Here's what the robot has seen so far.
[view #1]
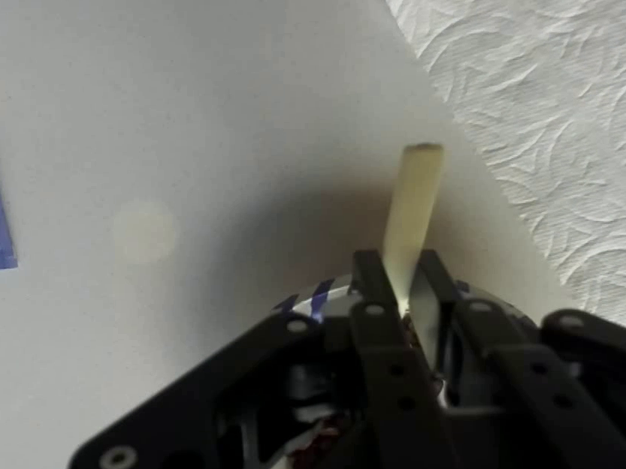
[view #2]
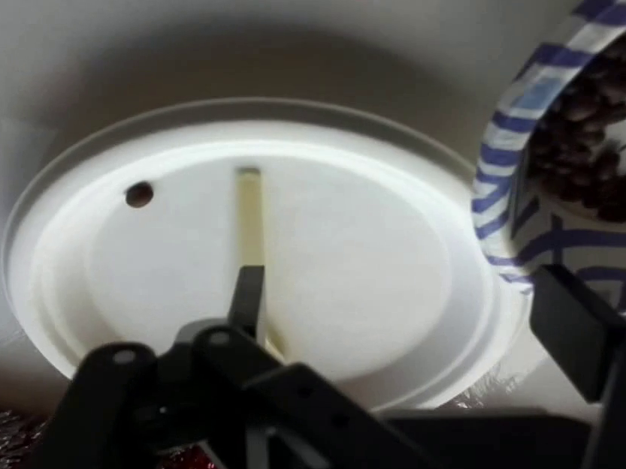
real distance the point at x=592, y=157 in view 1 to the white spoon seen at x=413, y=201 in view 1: 4.3 inches
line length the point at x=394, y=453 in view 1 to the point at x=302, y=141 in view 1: 6.7 inches
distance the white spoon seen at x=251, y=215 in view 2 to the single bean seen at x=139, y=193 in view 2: 1.7 inches
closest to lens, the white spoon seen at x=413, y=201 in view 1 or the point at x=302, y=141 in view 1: the white spoon seen at x=413, y=201 in view 1
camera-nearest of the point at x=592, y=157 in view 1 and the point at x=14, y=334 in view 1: the point at x=592, y=157 in view 1
